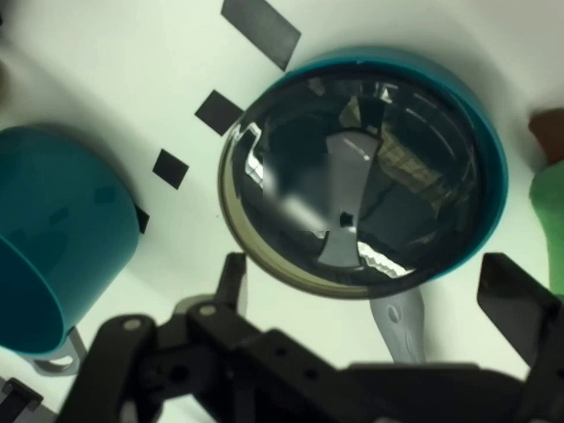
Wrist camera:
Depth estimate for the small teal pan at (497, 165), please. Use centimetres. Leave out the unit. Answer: 15.7
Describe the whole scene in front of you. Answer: You are looking down at a white surface marked with a few dark squares, where a teal round pan with a grey handle sits under a shiny see-through cover. A second teal container lies to the left, and part of a green and brown object shows at the right edge. Your black gripper reaches in along the bottom of the view.
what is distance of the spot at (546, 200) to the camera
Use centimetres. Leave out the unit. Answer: 16.1
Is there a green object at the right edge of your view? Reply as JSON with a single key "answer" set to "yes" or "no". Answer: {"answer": "yes"}
